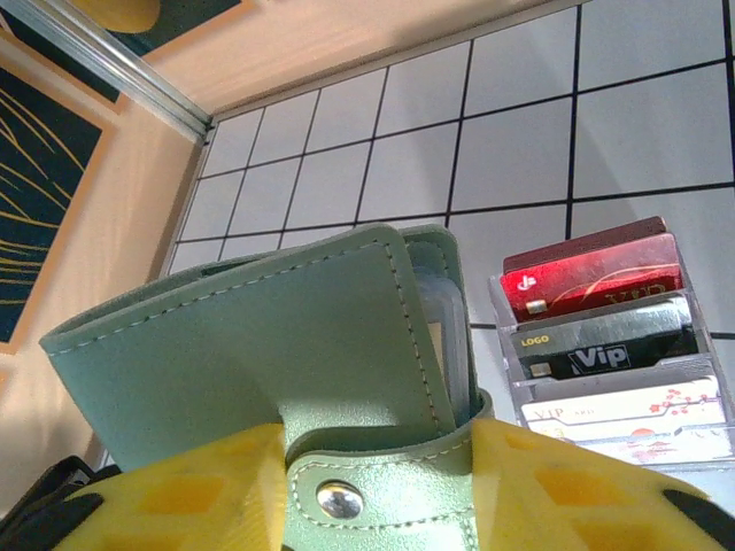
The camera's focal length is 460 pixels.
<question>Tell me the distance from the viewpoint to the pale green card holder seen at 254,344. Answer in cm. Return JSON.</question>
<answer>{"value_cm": 7.6}</answer>
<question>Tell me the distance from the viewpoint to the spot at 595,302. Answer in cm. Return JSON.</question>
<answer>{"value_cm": 25.6}</answer>
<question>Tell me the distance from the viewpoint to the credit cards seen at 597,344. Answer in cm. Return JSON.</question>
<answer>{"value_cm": 25.3}</answer>
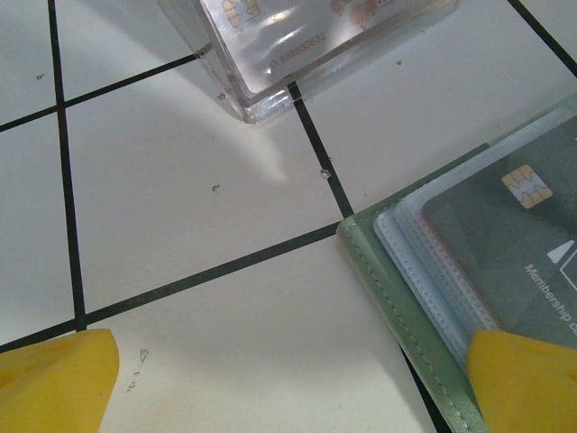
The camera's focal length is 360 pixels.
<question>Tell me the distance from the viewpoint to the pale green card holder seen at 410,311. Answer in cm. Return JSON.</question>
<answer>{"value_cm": 10.3}</answer>
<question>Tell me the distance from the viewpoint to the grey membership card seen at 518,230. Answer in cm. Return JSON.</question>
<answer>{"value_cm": 9.6}</answer>
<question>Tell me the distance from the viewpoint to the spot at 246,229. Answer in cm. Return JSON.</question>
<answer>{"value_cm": 12.6}</answer>
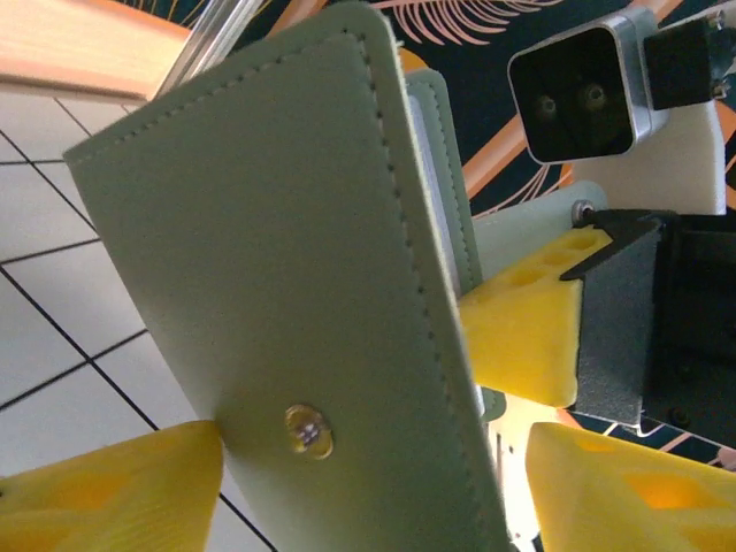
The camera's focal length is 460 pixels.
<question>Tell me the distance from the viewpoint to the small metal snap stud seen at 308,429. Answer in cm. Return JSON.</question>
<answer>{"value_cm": 7.7}</answer>
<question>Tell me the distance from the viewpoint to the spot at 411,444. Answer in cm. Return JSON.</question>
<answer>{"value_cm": 6.8}</answer>
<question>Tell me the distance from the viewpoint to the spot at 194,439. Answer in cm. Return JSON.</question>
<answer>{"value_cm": 8.3}</answer>
